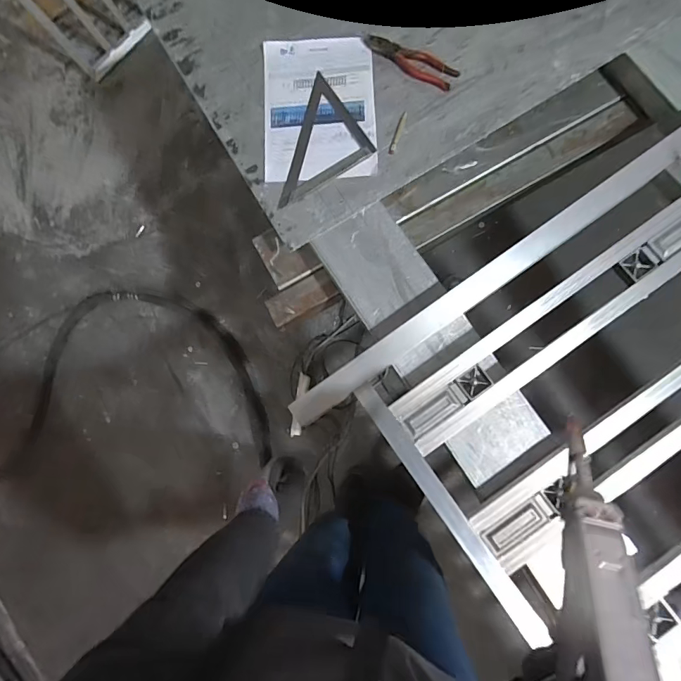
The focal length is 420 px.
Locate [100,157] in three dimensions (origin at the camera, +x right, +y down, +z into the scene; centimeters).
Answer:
(-84.1, -64.1, 148.0)

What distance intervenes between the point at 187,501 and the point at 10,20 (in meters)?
1.840

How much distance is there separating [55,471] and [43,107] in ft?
4.190

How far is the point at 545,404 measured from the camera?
116.2cm

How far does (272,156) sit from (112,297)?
35.76 inches

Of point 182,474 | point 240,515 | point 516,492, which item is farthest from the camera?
point 182,474

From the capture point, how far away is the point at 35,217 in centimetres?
145.8

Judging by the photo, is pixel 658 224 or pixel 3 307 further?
pixel 3 307

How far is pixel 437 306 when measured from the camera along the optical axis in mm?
701

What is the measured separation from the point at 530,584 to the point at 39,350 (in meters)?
1.528

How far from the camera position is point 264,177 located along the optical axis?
775 mm

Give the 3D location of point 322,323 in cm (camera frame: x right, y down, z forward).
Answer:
(-5.8, -5.4, 137.2)

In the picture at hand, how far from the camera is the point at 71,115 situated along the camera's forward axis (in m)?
1.511

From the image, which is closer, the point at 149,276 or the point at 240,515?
the point at 240,515

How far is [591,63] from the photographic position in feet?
2.552

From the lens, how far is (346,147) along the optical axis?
77.5 centimetres

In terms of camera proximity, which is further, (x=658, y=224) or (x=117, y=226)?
(x=117, y=226)

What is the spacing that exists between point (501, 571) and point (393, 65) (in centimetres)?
88.6

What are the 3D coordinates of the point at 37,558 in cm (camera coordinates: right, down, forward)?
(-96.2, 69.1, 134.3)

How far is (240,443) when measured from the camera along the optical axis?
4.390ft

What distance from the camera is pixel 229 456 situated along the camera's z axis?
1.337 metres

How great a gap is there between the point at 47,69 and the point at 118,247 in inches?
28.75

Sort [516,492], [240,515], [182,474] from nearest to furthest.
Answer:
[240,515] < [516,492] < [182,474]
